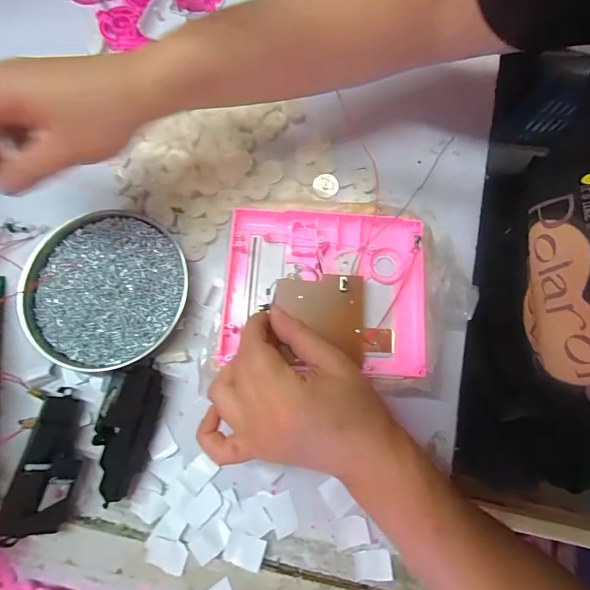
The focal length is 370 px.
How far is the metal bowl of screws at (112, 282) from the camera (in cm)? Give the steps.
Edge pixels: (17, 291), (188, 291)
Actual span ≈ 14.9 cm
Span in the image = 188 - 17 = 171 px
Distance from the camera = focal length * actual span / span in the image = 370 * 14.9 / 171 = 32.2 cm
